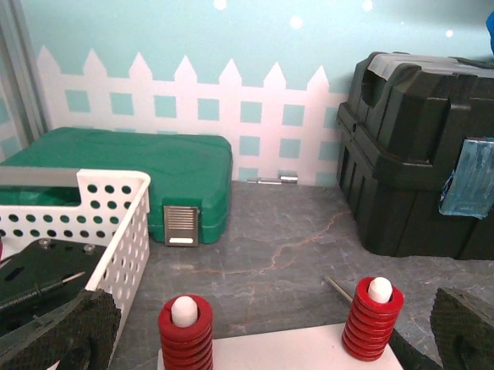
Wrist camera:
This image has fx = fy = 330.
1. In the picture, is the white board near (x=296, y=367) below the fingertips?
yes
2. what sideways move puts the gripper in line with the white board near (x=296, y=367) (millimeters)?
right 12 mm
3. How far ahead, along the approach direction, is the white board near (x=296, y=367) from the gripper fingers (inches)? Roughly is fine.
about 3 in
